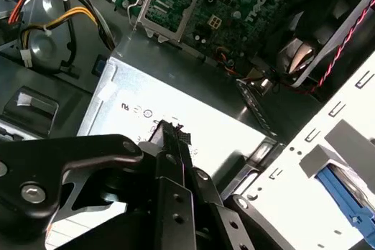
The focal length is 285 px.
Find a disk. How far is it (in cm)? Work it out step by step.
Pixel: (353, 202)
Edges: (345, 215), (366, 199)
Size in pixels = √((366 - 345)² + (215 - 199)²) = 26 px
Physical size ≈ 3.0 cm
Depth = focal length × physical size / size in pixels = 285 × 3.0 / 26 = 32.9 cm
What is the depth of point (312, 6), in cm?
21.0
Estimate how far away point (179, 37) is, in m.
0.28
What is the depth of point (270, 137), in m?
0.21
